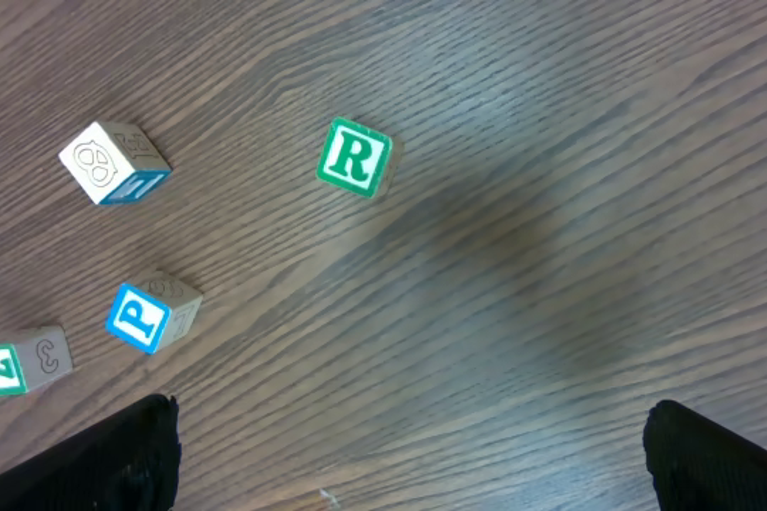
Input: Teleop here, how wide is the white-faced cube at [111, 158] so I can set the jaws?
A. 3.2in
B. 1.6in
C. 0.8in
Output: B
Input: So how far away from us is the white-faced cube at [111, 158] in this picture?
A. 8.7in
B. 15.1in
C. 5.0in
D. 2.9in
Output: A
